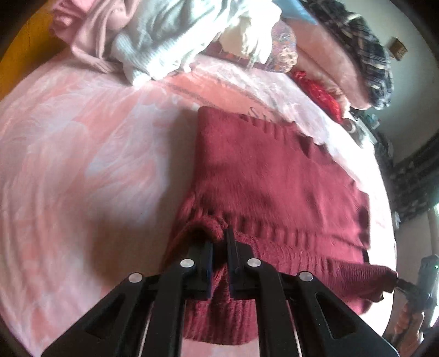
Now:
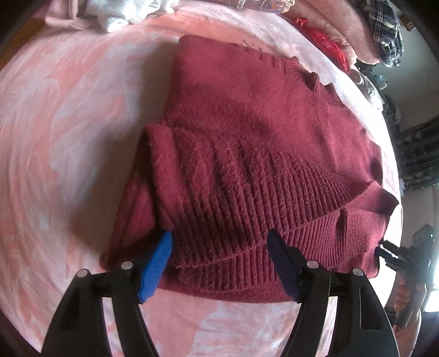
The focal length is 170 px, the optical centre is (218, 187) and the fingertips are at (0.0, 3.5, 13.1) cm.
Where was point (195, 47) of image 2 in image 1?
[213, 123]
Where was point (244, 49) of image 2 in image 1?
[252, 122]
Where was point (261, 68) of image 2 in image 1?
[265, 142]
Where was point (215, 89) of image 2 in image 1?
[230, 168]
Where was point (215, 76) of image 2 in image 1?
[230, 154]
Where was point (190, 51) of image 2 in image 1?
[209, 128]
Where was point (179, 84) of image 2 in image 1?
[203, 164]
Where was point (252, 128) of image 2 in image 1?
[258, 202]
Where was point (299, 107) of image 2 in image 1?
[296, 175]
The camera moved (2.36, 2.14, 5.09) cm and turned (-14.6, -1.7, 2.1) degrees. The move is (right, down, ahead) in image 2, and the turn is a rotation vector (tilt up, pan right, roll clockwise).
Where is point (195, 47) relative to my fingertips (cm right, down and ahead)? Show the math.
In image 1: (213, 123)
Lens distortion: too large to triangulate
Depth ≈ 15.2 cm
Right of the camera ≈ -2.8 cm
Down from the camera ≈ -16.9 cm
From the fingertips = (right, down, depth) − fingertips = (-2.8, -16.9, 15.2) − (0.0, 3.5, 13.1) = (-2.8, -20.4, 2.1) cm
Between the fingers? no
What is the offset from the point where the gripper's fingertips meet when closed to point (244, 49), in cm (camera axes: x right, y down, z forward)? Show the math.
In image 1: (252, 122)
Lens distortion: too large to triangulate
Depth ≈ 19.2 cm
Right of the camera ≈ 3.9 cm
Down from the camera ≈ -20.8 cm
From the fingertips = (right, down, depth) − fingertips = (3.9, -20.8, 19.2) − (0.0, 3.5, 13.1) = (3.9, -24.3, 6.1) cm
Between the fingers? no
